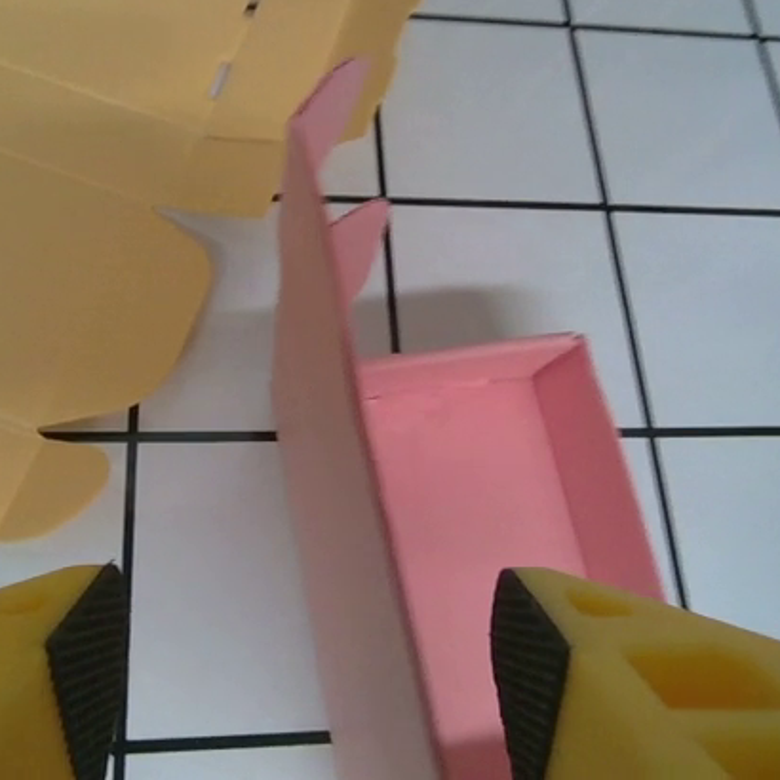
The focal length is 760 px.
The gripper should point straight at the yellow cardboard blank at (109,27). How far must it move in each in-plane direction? Left 86 mm; up 44 mm.
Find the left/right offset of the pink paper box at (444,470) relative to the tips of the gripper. Right 52 mm.
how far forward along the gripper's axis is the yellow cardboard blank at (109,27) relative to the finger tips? Approx. 283 mm.
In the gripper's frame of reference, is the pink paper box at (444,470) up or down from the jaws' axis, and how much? Down 100 mm.
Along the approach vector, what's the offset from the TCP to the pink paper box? Approx. 159 mm.
